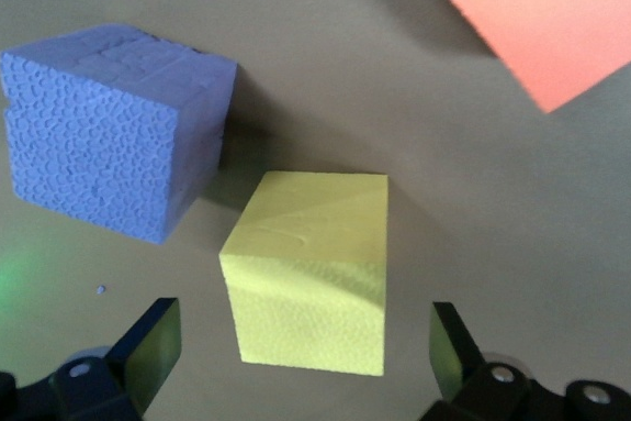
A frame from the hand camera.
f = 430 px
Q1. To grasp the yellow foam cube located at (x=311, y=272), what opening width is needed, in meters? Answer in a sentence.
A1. The real-world width of the yellow foam cube located at (x=311, y=272) is close to 0.060 meters.

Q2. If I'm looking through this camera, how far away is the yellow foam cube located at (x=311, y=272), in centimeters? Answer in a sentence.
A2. From the lens, the yellow foam cube located at (x=311, y=272) is about 15.1 centimeters away.

